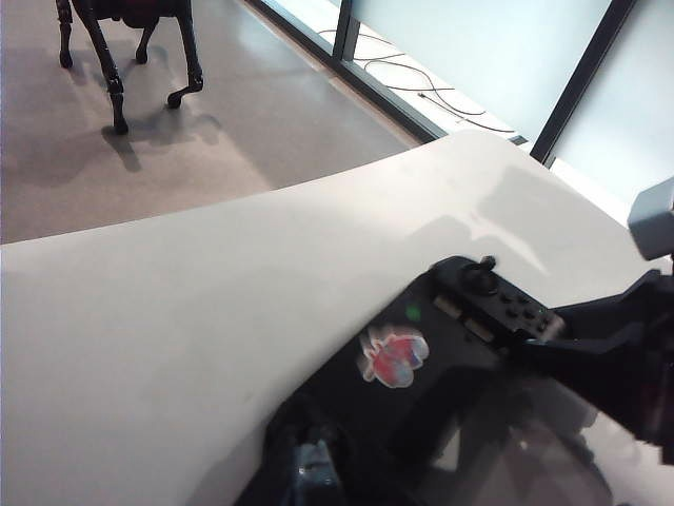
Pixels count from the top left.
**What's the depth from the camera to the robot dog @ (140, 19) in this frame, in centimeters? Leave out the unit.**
140.1

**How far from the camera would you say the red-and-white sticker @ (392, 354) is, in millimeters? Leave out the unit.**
313

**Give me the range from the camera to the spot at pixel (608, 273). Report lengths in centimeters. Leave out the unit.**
45.1

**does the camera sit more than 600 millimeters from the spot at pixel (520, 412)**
No.

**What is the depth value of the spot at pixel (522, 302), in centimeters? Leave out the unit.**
34.0

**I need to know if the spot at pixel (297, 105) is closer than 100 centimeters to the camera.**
No.

